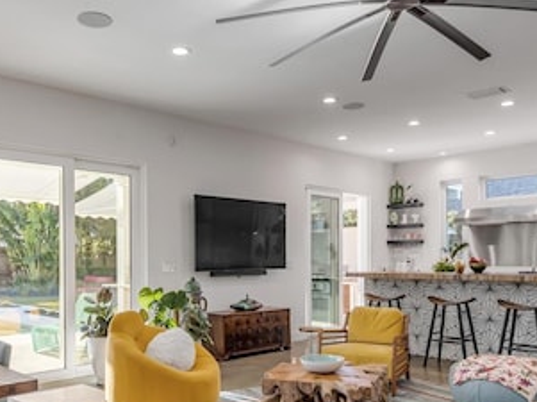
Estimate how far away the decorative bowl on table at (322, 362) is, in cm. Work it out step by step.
Opposite edges: (299, 362), (345, 362)
Real size ≈ 31.4 cm
Size in pixels = 345 − 299 = 46 px
Focal length ≈ 540 px
Distance from the camera = focal length × real size / size in pixels = 540 × 31.4 / 46 = 368.6 cm
